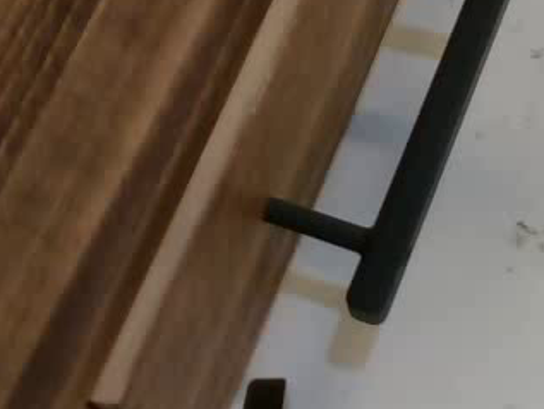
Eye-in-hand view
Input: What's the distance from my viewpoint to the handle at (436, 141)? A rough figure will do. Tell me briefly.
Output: About 39 centimeters.
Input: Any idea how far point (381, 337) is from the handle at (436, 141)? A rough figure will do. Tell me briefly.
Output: Around 9 centimeters, point to point.
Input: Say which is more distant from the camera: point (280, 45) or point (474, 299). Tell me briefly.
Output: My answer is point (474, 299).
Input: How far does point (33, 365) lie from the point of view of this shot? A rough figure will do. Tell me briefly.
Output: I'd estimate 31 centimeters.
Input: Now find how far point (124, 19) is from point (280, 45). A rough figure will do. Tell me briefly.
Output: roughly 5 centimeters
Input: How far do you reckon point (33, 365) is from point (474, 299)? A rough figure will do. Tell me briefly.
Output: I get 19 centimeters.
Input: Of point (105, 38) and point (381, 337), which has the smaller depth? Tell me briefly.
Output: Point (105, 38) is nearer the lens.
